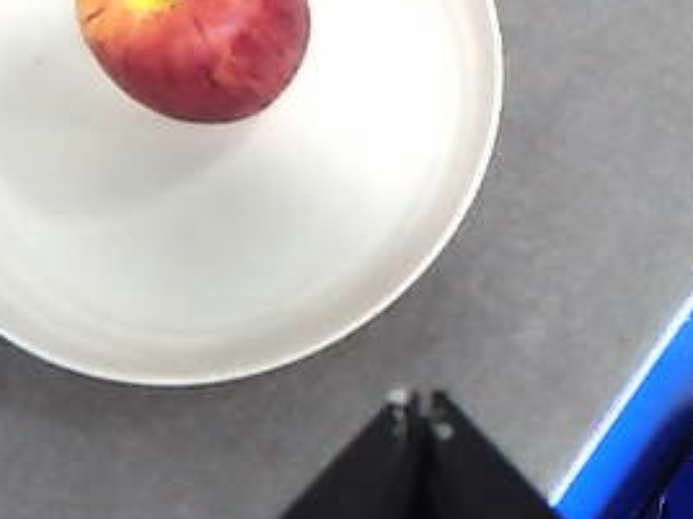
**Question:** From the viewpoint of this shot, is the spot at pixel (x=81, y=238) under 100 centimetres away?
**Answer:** Yes

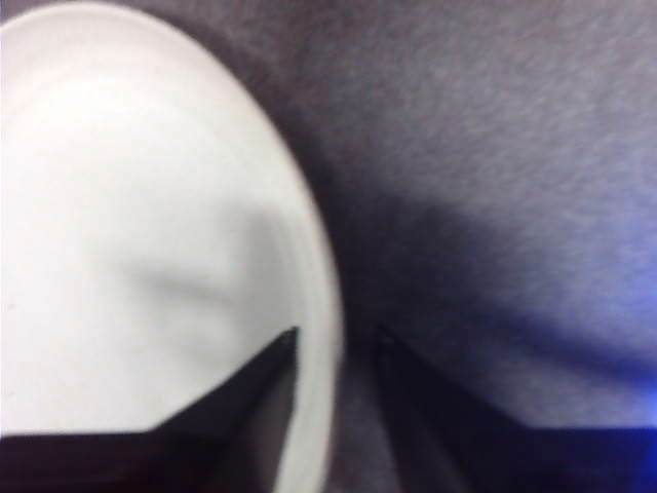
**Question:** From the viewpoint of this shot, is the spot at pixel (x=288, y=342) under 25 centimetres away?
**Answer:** Yes

